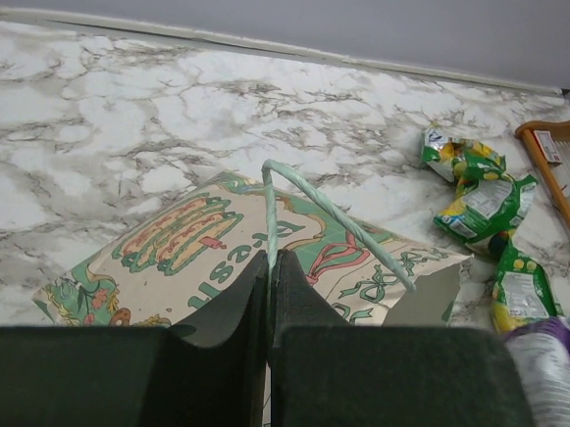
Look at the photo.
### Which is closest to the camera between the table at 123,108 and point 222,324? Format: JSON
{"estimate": "point 222,324"}

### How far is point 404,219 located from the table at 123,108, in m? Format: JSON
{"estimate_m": 0.415}

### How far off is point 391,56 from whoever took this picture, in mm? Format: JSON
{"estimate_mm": 717}

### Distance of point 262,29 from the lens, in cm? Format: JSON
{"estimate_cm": 63.9}

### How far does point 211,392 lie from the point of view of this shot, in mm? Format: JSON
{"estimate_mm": 50}

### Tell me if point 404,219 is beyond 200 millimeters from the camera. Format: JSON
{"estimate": true}

